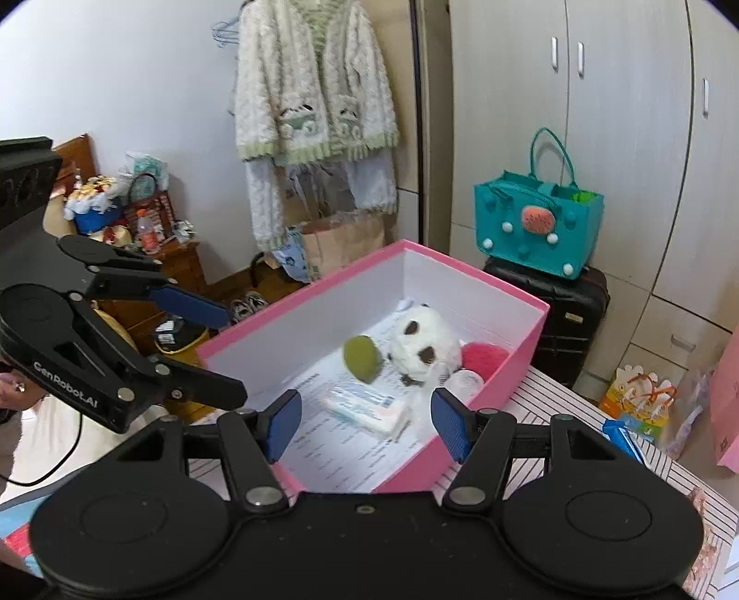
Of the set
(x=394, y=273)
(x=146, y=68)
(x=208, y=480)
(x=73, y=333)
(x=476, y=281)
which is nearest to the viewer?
(x=73, y=333)

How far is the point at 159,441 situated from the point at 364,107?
1228 mm

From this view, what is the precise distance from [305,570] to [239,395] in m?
0.138

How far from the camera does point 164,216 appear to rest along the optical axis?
1.142 m

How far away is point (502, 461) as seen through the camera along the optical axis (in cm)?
6.8

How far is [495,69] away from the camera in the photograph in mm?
733

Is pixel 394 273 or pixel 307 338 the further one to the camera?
pixel 394 273

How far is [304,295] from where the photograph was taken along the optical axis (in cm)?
35.8

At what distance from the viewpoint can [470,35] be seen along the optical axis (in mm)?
708

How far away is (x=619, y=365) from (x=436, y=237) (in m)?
0.875

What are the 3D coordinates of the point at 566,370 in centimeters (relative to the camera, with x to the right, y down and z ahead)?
(57.2, 14.4, 84.8)

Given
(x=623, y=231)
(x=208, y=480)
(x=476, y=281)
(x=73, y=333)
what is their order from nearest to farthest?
(x=73, y=333) → (x=208, y=480) → (x=476, y=281) → (x=623, y=231)

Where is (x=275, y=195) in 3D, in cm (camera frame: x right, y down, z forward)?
(-30.2, -41.8, 108.7)

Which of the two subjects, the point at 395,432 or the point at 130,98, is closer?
the point at 395,432

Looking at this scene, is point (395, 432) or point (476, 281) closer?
point (395, 432)

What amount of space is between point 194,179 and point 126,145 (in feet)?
1.273

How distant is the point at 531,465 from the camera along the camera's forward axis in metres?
0.298

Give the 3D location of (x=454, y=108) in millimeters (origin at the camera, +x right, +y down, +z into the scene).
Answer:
(276, -646, 888)

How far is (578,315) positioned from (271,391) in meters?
0.752

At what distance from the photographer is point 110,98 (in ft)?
2.954

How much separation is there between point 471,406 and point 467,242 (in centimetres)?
97.6

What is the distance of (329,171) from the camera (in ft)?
4.814

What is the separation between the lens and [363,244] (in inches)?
51.78
